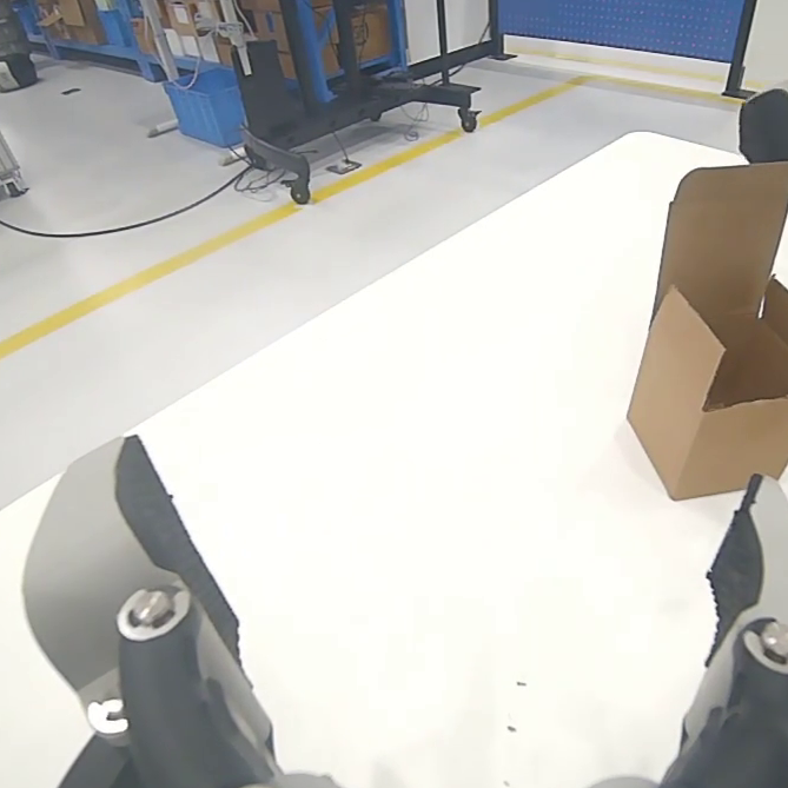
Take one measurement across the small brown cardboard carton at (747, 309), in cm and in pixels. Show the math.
Actual size ≈ 19.7 cm
Edges: (710, 492), (778, 163)
Size in pixels = √((778 − 710)² + (492 − 163)²) = 336 px
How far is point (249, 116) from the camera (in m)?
2.16
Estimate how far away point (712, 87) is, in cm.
289.3
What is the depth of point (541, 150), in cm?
242.2
